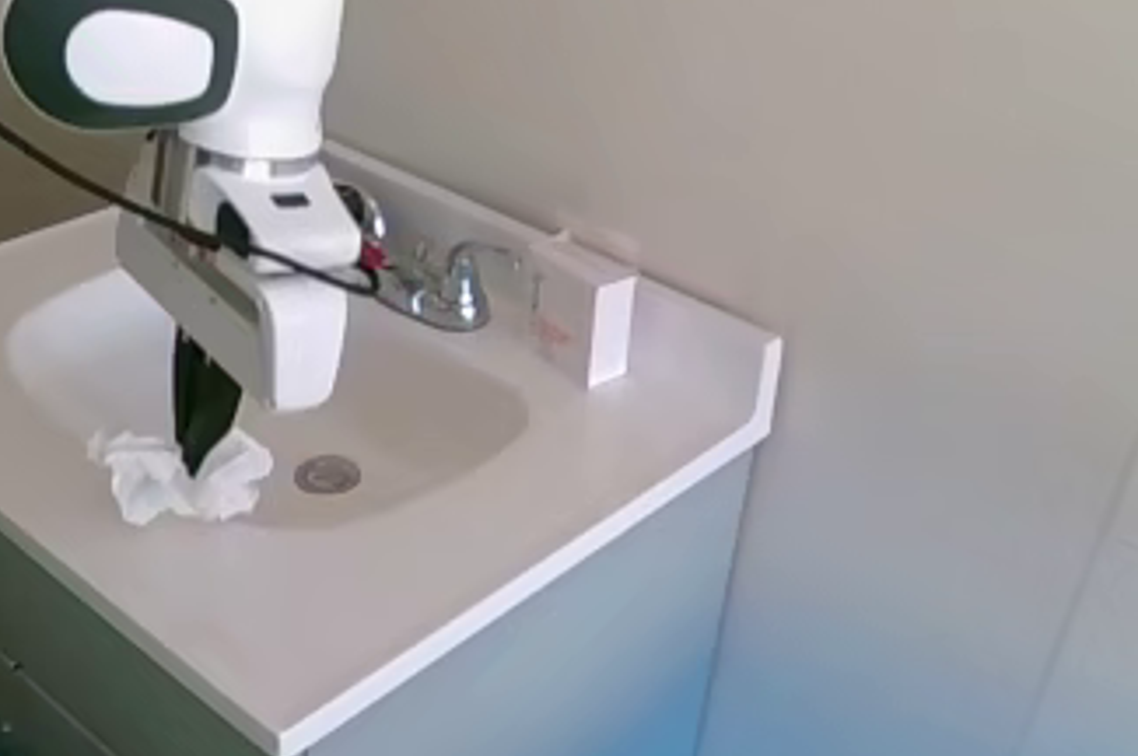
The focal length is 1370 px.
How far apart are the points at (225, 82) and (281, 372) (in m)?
0.149
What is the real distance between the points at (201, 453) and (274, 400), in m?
0.122
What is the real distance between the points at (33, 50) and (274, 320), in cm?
17.2
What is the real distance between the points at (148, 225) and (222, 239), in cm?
12.1
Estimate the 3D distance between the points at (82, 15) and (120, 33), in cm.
1.9
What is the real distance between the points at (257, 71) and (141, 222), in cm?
16.6
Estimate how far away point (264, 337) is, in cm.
73.2
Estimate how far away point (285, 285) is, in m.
0.714
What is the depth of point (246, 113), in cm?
70.6
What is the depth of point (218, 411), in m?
0.824
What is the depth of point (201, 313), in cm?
78.2
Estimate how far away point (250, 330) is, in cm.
74.3
